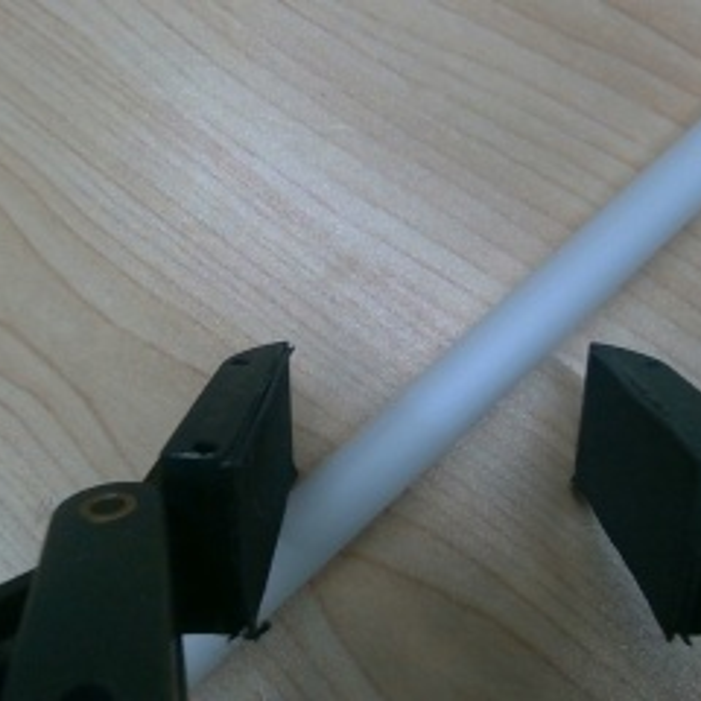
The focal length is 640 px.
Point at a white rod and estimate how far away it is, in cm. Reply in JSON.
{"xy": [582, 293], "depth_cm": 10.8}
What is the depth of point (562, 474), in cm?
11.1
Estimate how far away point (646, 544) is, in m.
0.076
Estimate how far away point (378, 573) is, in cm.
10.8
